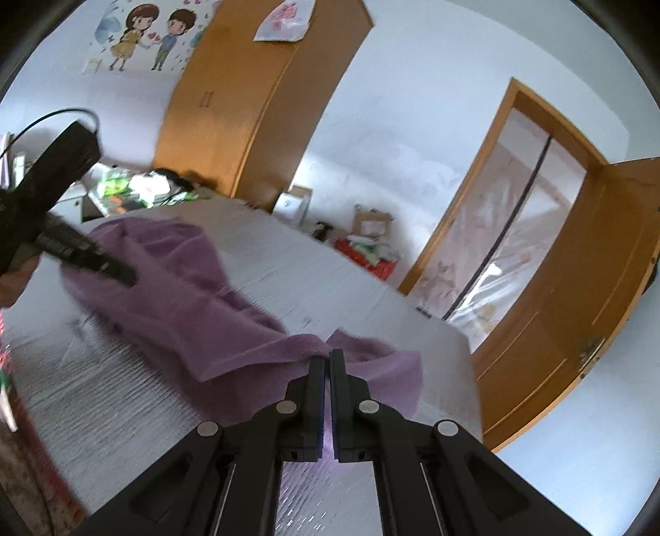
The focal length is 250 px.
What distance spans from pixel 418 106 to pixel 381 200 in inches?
25.60

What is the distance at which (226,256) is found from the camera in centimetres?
46.8

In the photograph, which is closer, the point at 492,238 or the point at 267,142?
the point at 267,142

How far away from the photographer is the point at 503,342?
136.5cm

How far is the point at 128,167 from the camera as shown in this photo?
3.578ft

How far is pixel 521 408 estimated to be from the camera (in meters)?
0.808

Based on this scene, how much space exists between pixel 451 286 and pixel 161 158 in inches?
85.57

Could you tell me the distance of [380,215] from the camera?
1346 mm

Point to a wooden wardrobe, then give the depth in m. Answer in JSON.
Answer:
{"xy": [256, 107], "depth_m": 0.905}

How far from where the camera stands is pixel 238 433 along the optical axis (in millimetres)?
64

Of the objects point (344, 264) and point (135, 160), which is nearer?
point (344, 264)

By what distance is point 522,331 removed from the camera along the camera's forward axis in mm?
1202

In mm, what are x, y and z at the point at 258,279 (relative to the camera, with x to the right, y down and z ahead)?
(-127, -17, 453)

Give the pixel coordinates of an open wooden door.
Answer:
[578,313]

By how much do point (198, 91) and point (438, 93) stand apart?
1.370 meters

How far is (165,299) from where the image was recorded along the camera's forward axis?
0.825ft

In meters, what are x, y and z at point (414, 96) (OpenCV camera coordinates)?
(0.511, -1.131, 1.101)

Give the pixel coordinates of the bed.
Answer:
(124,412)

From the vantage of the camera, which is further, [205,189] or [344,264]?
[205,189]

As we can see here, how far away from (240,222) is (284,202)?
941 mm
